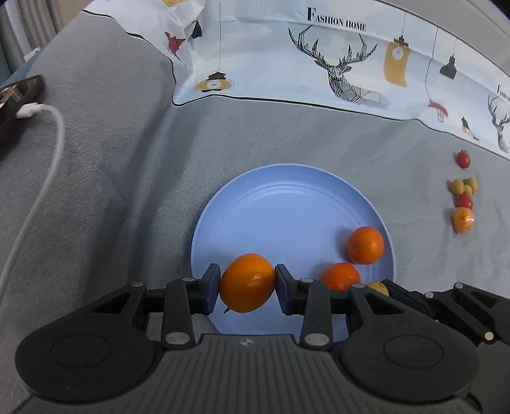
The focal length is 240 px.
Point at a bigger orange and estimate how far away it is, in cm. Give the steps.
Location: (248, 281)
Opposite edges: (227, 308), (266, 259)
Size in pixels = √((266 − 227)² + (308 − 259)²) = 63 px
Actual size ≈ 3.7 cm
Depth = focal length × actual size ÷ size in pixels = 240 × 3.7 ÷ 63 = 14.1 cm
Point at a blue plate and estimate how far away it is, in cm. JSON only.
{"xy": [295, 214], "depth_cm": 23.7}
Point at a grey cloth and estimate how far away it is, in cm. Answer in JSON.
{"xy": [107, 210], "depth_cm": 15.0}
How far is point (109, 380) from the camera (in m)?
0.04
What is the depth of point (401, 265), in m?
0.22
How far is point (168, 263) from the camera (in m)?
0.20
